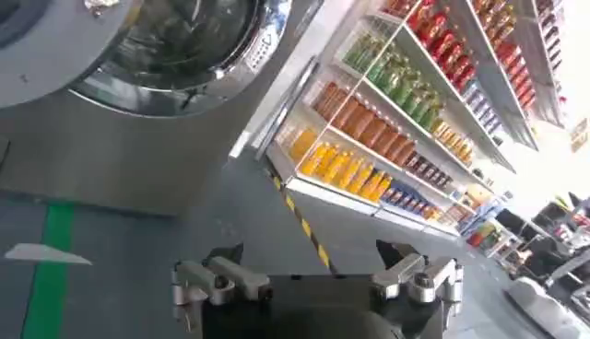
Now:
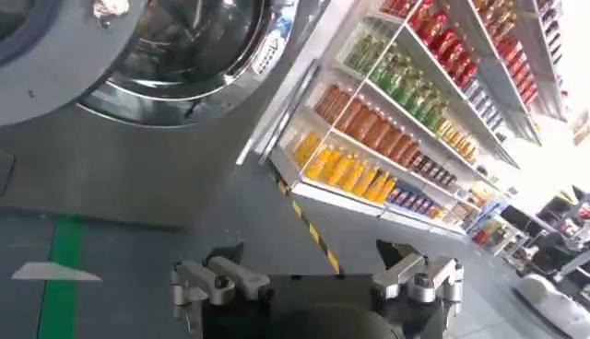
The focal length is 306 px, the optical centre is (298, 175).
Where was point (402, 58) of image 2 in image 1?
[400, 58]
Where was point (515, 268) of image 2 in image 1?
[508, 271]
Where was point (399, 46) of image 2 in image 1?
[397, 46]
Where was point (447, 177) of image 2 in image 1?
[443, 178]
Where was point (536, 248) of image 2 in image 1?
[530, 252]
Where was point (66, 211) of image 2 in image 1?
[60, 196]
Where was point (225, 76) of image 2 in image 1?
[219, 69]
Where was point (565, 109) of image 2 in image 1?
[563, 115]
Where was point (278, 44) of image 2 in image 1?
[272, 40]
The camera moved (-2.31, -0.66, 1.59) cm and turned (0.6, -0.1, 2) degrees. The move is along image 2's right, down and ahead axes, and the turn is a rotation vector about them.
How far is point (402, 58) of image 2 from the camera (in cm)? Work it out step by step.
In image 1: (400, 58)
Lens distortion: small
Without the rotation = (400, 58) rotated by (-0.6, 0.1, -2) degrees = (396, 58)
Disparity in x = 396 - 402 = -6 px, too small to triangulate
Depth by eye ≈ 157.8 cm
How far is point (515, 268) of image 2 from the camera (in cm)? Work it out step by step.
In image 1: (508, 271)
Lens distortion: small
Without the rotation = (508, 271) rotated by (-0.6, 0.1, -2) degrees = (513, 267)
Disparity in x = 513 - 515 = -2 px, too small to triangulate
Depth by eye ≈ 428.3 cm
